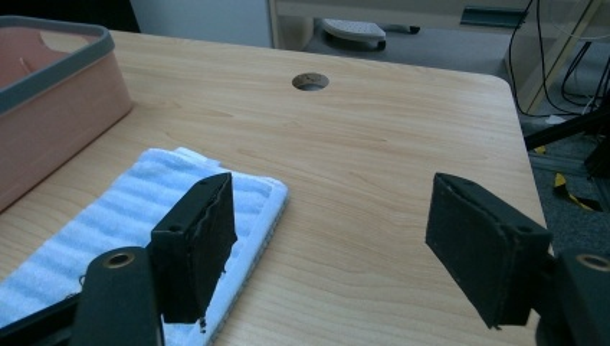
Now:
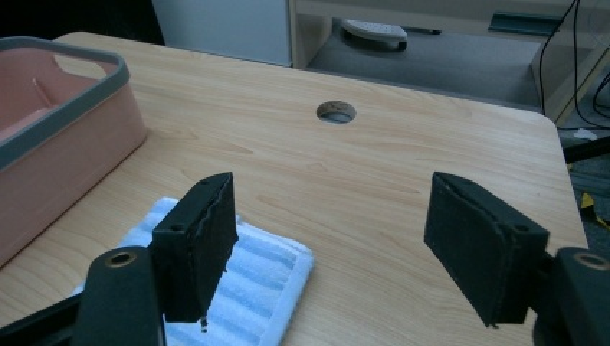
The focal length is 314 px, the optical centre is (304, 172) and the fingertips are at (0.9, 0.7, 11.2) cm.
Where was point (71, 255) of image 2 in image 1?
[62, 204]
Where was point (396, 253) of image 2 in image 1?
[364, 187]
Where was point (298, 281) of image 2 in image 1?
[273, 207]
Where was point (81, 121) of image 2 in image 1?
[69, 82]
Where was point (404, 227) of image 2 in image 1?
[372, 167]
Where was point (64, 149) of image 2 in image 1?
[53, 107]
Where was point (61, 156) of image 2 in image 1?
[50, 114]
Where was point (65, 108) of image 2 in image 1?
[52, 68]
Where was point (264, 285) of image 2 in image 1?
[243, 212]
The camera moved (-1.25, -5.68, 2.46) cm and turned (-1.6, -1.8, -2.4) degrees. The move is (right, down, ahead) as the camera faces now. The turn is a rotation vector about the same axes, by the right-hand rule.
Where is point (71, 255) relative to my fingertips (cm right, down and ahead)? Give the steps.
Match in image 1: (62, 204)
Lens distortion: small
With the camera's turn undone = (62, 204) rotated by (1.6, 1.8, 2.4) degrees = (77, 185)
Disparity in y = 185 - 255 = -70 px
Pixels from centre = 185 - 172 = 13 px
Depth = (focal length * move down - pixels from centre * move ahead) / disparity = (314 * (-5.68) - 13 * 2.46) / (-70) = (-1783.52 - 31.98) / (-70) = -1815.5 / (-70) = 25.9 cm
Right of the camera ≈ -19.5 cm
Down from the camera ≈ 6.9 cm
Offset = (right, down, depth) - fingertips = (-19.5, 6.9, 25.9) - (0.9, 0.7, 11.2) = (-20.4, 6.2, 14.7) cm
Would the fingertips close on that exact spot? no
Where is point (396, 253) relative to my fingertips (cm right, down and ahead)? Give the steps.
Match in image 1: (364, 187)
Lens distortion: small
With the camera's turn undone = (364, 187) rotated by (1.6, 1.8, 2.4) degrees = (374, 181)
Disparity in y = 181 - 253 = -72 px
Pixels from centre = 181 - 172 = 9 px
Depth = (focal length * move down - pixels from centre * move ahead) / disparity = (314 * (-5.68) - 9 * 2.46) / (-72) = (-1783.52 - 22.14) / (-72) = -1805.66 / (-72) = 25.1 cm
Right of the camera = (x - centre x) * depth / focal length = (396 - 304) * 25.1 / 314 = 7.4 cm
Down from the camera = (y - centre y) * depth / focal length = (253 - 172) * 25.1 / 314 = 6.5 cm
Offset = (right, down, depth) - fingertips = (7.4, 6.5, 25.1) - (0.9, 0.7, 11.2) = (6.5, 5.8, 13.9) cm
Would the fingertips close on that exact spot? no
